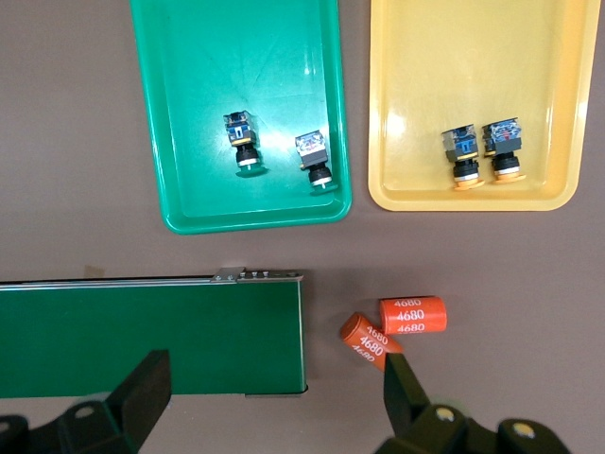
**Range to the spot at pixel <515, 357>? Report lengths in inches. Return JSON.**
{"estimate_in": 20.7}

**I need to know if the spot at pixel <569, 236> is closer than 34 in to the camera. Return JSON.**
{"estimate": true}

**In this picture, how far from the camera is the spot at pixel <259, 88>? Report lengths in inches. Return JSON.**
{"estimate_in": 18.9}

